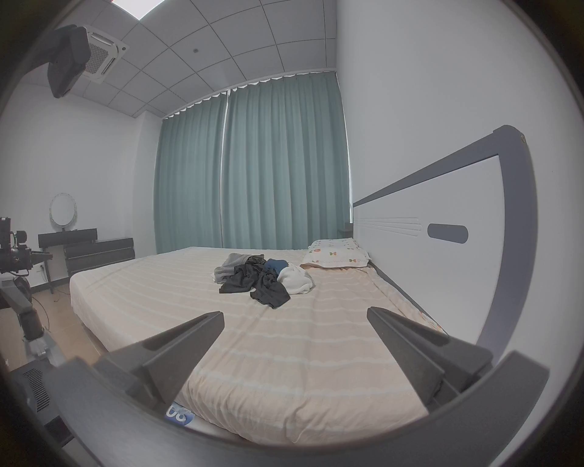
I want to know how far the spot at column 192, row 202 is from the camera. 216.9 centimetres
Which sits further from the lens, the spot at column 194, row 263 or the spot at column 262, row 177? The spot at column 262, row 177
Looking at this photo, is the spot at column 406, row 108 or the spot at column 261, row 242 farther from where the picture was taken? The spot at column 261, row 242
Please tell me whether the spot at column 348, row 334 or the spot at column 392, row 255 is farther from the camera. The spot at column 392, row 255
